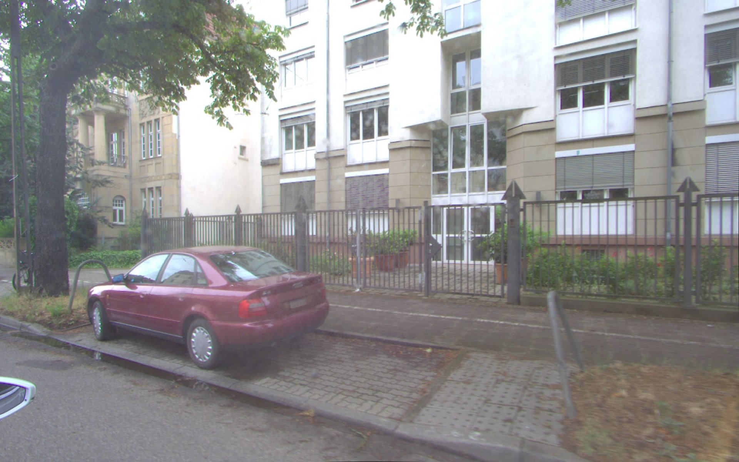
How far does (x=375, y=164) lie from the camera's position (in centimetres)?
1569

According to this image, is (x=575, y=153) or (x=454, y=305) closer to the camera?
(x=454, y=305)

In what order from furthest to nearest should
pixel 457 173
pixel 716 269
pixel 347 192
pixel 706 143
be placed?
pixel 347 192
pixel 457 173
pixel 706 143
pixel 716 269

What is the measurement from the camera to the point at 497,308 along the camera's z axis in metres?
7.21

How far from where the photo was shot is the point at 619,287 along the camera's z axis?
6.68m

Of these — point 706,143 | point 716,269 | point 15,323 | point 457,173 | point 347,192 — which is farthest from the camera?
point 347,192

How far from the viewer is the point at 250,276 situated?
4.80 metres

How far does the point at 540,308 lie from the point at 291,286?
190 inches

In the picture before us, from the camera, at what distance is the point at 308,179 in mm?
17482

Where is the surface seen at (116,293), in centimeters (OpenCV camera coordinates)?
(-375, 79, 559)

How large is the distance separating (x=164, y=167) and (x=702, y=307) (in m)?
25.3

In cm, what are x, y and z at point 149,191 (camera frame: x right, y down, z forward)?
(-1397, -284, 2394)

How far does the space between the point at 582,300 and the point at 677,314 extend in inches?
52.7

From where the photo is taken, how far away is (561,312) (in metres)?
6.75

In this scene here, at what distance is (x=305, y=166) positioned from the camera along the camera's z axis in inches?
698

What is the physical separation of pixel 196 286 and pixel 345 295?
446cm

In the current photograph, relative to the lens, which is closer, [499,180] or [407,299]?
[407,299]

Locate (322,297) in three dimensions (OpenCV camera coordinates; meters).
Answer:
(-0.66, 0.79, 5.27)

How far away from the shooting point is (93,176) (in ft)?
71.5

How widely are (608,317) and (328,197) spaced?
40.2 ft

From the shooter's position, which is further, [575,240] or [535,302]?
[575,240]

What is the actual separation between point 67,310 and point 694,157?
51.5 ft

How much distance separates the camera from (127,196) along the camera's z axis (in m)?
24.6
